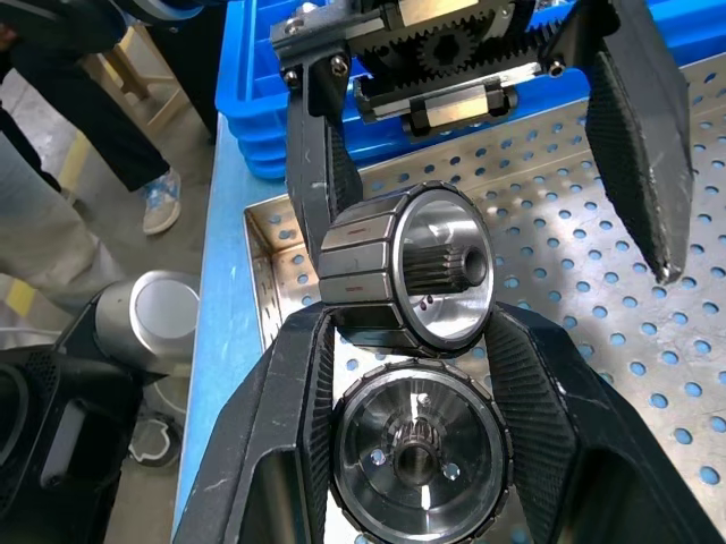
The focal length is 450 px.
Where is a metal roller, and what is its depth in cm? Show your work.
Location: (406, 265)
Opposite edges: (406, 189), (406, 354)
Size in pixels = 354 - 189 = 165 px
Real size ≈ 3.1 cm
Distance = focal length * real size / size in pixels = 450 * 3.1 / 165 = 8.5 cm
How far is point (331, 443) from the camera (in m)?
0.084
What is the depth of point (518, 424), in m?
0.081
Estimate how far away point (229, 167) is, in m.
0.306
